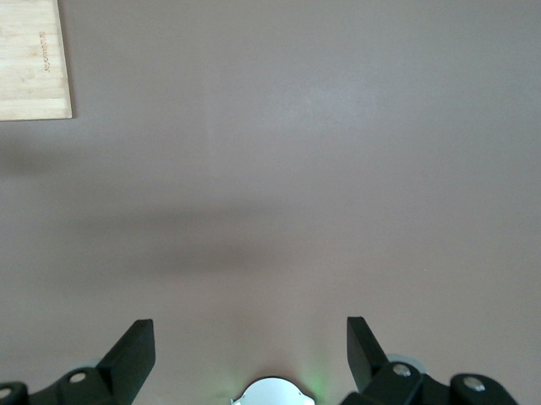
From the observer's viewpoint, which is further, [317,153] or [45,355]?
[45,355]

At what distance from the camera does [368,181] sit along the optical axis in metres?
0.65

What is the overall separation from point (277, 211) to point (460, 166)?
1.217 ft

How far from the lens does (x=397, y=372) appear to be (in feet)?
0.34

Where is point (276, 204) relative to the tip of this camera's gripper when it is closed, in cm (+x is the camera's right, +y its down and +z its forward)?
(1.9, -5.8, 49.7)

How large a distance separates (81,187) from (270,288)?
0.44 meters

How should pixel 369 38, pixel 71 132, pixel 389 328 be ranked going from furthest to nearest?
pixel 389 328
pixel 71 132
pixel 369 38

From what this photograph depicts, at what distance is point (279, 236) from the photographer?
67.2cm

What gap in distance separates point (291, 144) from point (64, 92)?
0.45 meters

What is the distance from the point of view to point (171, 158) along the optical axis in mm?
648

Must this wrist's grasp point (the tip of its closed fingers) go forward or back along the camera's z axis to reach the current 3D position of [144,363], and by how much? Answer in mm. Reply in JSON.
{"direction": "back", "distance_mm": 25}

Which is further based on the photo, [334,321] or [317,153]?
[334,321]

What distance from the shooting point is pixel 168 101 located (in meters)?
0.63

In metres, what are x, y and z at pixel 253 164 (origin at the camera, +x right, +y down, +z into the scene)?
(-0.038, -0.079, 0.647)

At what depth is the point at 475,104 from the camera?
61.9cm

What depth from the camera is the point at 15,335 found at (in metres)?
0.72

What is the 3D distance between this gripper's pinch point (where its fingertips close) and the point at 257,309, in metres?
0.56

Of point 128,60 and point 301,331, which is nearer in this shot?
point 128,60

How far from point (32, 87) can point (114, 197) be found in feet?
0.83

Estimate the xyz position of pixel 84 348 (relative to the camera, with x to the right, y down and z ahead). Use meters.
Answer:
(-0.422, 0.325, 0.725)

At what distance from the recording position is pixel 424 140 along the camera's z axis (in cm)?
63.3

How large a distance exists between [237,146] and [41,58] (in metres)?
0.40

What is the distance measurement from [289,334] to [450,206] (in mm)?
429

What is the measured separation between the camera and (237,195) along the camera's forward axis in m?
0.66

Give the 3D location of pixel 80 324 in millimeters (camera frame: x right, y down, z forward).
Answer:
(-423, 267, 715)

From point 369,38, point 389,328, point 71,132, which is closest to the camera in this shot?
point 369,38

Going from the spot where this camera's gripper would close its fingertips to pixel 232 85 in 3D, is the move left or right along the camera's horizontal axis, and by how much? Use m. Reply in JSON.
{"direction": "left", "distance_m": 0.067}
